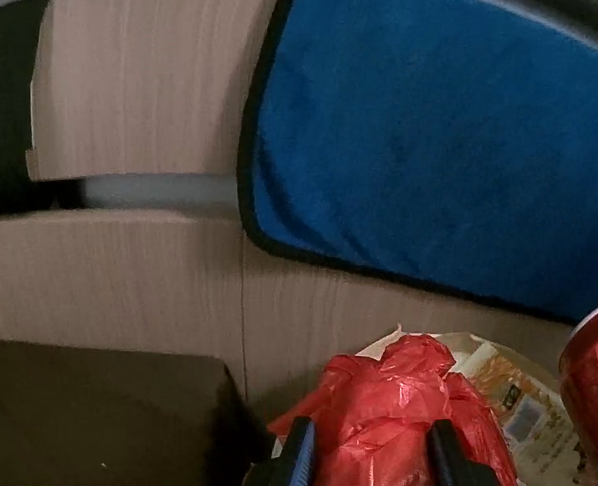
1. is pixel x=530, y=105 nearer to camera compared to pixel x=425, y=263
True or false?
True
2. Work out which of pixel x=345, y=432 and pixel x=334, y=28 is closer to the camera.
Pixel x=345, y=432
3. So how far away from us is pixel x=137, y=279 in this picture?
About 26.4 centimeters
4. Between pixel x=137, y=279 and pixel x=334, y=28, how far is it?
About 20.1 centimeters
5. Estimate the distance from the camera to pixel x=410, y=105.
About 20.5 centimeters
6. Based on this photo, what's the distance between pixel x=410, y=105 and pixel x=225, y=213?
About 12.7 centimeters
